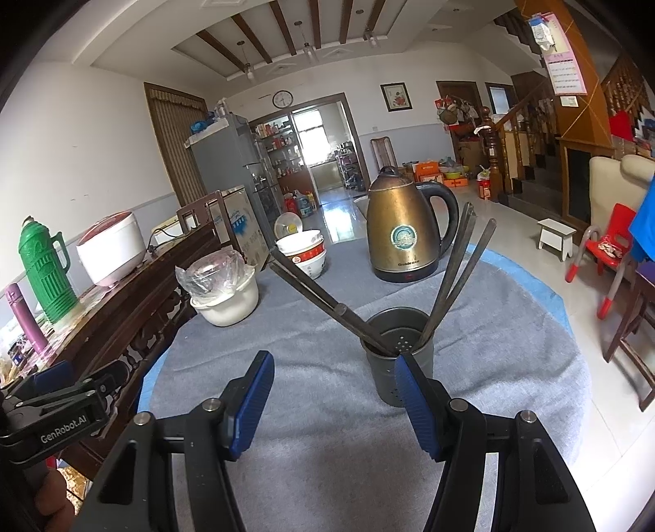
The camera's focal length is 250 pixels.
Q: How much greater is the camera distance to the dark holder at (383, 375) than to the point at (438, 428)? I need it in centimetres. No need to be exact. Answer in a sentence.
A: I'd say 18 cm.
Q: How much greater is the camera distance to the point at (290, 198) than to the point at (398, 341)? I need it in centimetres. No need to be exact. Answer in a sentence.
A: I'd say 370 cm.
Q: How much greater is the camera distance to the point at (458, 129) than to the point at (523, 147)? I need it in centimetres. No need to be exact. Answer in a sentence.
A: I'd say 163 cm.
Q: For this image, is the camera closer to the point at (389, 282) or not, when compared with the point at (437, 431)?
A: No
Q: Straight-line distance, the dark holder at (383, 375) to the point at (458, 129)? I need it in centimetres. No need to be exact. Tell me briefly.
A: Looks like 521 cm.
